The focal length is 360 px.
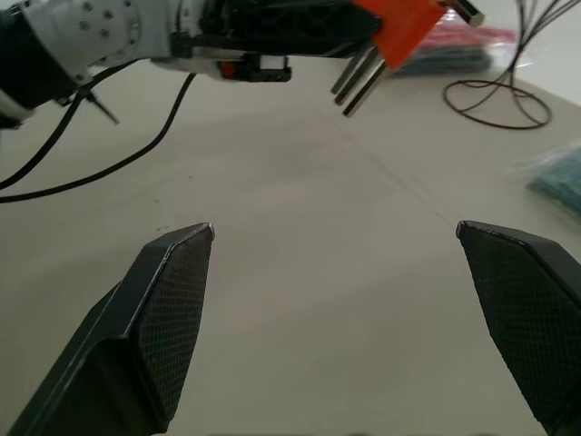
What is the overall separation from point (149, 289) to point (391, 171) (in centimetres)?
40.1

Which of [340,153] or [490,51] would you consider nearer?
[340,153]

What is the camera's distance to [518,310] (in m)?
0.075

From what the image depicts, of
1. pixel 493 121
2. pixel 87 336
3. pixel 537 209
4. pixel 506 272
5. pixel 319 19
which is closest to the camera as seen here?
pixel 87 336

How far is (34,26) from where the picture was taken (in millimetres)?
215

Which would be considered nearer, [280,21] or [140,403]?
[140,403]

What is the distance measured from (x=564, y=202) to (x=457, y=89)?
0.303 meters

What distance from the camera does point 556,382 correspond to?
6.4 cm

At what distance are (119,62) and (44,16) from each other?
0.149ft

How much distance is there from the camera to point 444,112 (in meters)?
0.544

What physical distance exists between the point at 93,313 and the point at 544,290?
3.27 inches

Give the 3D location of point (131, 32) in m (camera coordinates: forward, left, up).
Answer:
(0.225, 0.098, 0.117)

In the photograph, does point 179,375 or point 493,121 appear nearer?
point 179,375

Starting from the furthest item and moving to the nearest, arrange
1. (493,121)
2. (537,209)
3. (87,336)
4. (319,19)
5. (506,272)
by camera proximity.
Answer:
(493,121) → (537,209) → (319,19) → (506,272) → (87,336)

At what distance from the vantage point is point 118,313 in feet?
0.199

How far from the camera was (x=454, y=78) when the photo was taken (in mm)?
636

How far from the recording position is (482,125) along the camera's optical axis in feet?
1.699

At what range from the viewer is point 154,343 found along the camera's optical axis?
0.209ft

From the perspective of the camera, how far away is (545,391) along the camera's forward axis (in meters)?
0.067

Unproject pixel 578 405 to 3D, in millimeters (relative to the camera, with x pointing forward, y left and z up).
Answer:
(60, -50, -32)

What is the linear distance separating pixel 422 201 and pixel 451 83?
352 mm

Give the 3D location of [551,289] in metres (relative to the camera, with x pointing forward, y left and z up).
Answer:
(0.066, -0.049, -0.013)
